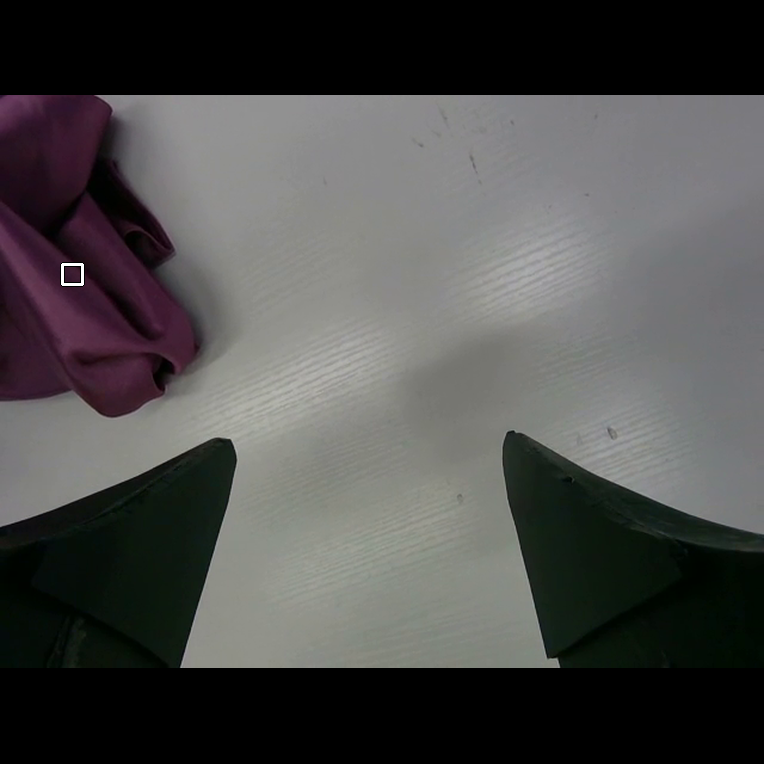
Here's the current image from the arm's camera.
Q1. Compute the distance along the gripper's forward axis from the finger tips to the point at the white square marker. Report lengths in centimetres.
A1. Estimated 11.3 cm.

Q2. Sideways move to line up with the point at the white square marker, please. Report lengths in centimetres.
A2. 15.1 cm to the left, approximately.

